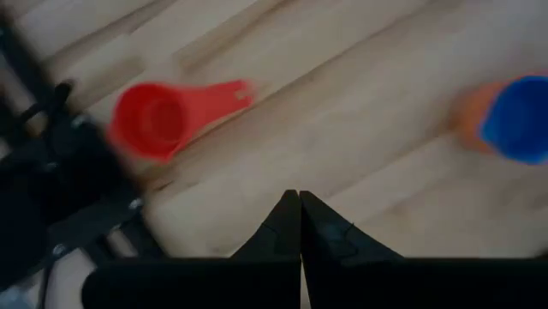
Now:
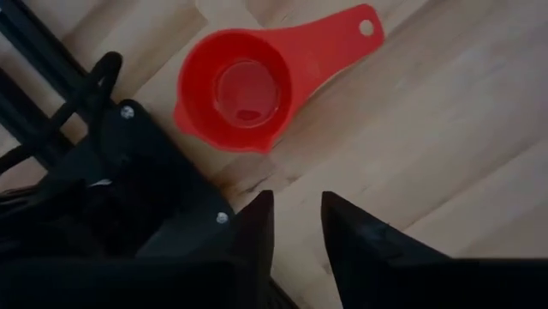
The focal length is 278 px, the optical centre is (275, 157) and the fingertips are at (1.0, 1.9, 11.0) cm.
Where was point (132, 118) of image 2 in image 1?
[79, 126]
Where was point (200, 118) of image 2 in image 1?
[125, 134]
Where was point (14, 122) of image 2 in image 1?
out of view
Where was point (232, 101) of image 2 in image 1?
[152, 125]
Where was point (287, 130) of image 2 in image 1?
[190, 150]
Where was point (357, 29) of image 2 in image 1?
[234, 95]
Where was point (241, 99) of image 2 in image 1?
[158, 125]
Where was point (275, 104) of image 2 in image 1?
[181, 132]
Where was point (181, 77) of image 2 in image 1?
[114, 108]
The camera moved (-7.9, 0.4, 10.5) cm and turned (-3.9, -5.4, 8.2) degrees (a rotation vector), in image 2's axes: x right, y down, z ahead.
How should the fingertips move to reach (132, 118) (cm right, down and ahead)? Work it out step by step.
Match in image 1: (79, 126)
Lens distortion: small, but the point shifts too little to triangulate reliably
Estimated depth ≈ 20.6 cm
Right of the camera = (x − centre x) × depth / focal length = (132 − 275) × 20.6 / 278 = -10.6 cm
Down from the camera = (y − centre y) × depth / focal length = (118 − 157) × 20.6 / 278 = -2.9 cm
Offset = (right, down, depth) − fingertips = (-10.6, -2.9, 20.6) − (1.0, 1.9, 11.0) = (-11.6, -4.8, 9.6) cm
Would the fingertips close on that exact spot? no
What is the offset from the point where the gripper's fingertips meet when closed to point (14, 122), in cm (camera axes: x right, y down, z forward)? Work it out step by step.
Match in image 1: out of view, so can't triangulate
Estimated depth ≈ 22.1 cm
Right of the camera ≈ -21.1 cm
Down from the camera ≈ -2.8 cm
Offset = (right, down, depth) − fingertips = (-21.1, -2.8, 22.1) − (1.0, 1.9, 11.0) = (-22.1, -4.7, 11.1) cm
Would the fingertips close on that exact spot? no
